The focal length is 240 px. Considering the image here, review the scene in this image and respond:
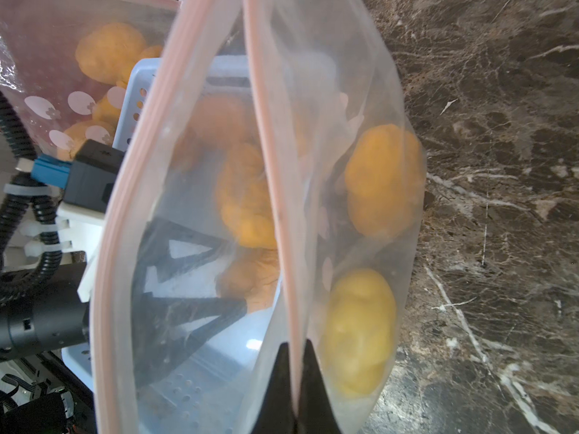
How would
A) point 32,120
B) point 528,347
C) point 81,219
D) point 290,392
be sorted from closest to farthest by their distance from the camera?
point 290,392, point 81,219, point 528,347, point 32,120

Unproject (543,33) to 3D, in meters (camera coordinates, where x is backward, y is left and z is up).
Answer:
(-0.199, -0.215, 0.145)

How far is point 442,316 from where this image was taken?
209mm

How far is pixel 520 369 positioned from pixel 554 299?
0.056m

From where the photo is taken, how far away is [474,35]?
0.220 metres

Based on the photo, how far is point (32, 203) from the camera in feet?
0.483

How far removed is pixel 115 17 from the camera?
297mm

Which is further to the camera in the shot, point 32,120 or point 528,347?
point 32,120

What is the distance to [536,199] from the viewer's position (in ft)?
0.624

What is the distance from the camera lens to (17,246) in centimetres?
15.9

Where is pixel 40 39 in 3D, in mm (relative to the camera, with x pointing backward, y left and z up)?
(-250, 250, 167)

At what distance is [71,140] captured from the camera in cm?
30.4

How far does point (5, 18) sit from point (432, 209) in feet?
1.384

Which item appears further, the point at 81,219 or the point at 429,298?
the point at 429,298

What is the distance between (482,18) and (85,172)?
336mm

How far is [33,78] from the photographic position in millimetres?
255

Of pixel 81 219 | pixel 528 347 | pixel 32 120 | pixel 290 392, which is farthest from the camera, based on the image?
pixel 32 120

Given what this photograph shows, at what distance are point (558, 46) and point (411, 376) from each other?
0.287 metres

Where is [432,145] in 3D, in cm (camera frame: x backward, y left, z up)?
(-22.5, -13.5, 6.3)

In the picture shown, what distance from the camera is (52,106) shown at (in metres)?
0.274

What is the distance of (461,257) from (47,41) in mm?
448

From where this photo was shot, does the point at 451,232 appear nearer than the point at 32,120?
Yes

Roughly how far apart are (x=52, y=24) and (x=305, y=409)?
0.388 m
